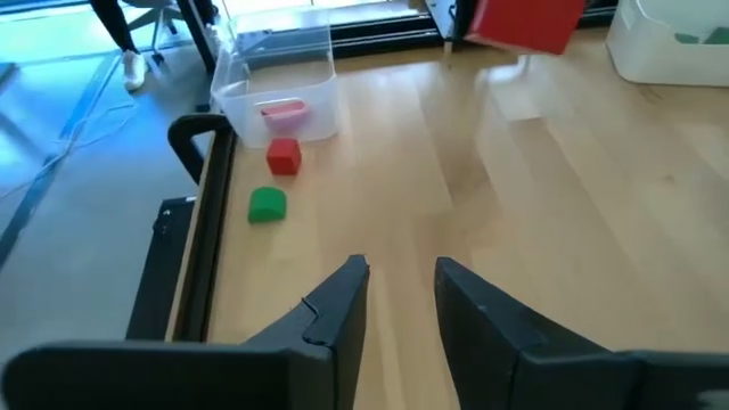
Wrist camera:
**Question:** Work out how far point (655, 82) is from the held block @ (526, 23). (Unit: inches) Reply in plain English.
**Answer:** The distance of point (655, 82) from the held block @ (526, 23) is about 19.6 inches.

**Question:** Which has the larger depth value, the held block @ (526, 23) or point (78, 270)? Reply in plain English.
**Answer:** Seen from the camera, of the held block @ (526, 23) and point (78, 270) the further one is point (78, 270).

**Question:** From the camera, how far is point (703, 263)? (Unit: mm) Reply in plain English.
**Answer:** Looking through the camera, point (703, 263) is about 326 millimeters away.

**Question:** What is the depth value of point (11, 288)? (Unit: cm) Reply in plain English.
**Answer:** From the lens, point (11, 288) is about 133.6 centimeters away.

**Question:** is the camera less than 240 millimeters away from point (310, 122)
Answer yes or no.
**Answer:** No.

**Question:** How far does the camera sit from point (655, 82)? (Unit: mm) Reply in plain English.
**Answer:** The z-distance from the camera to point (655, 82) is 482 millimeters.

